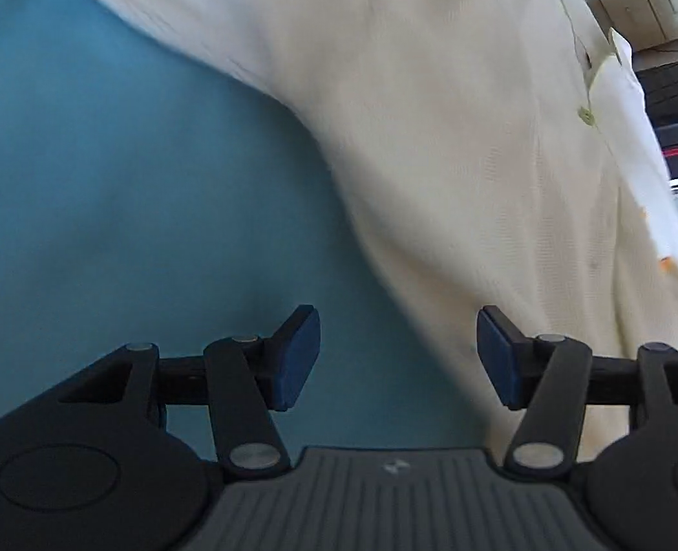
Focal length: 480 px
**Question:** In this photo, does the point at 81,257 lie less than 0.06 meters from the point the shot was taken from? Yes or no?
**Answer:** No

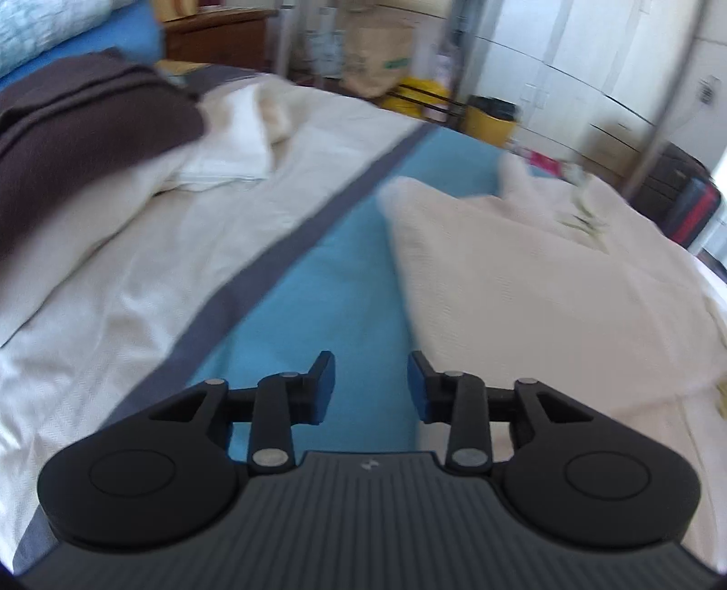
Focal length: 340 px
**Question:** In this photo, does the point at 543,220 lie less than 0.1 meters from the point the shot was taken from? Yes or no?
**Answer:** No

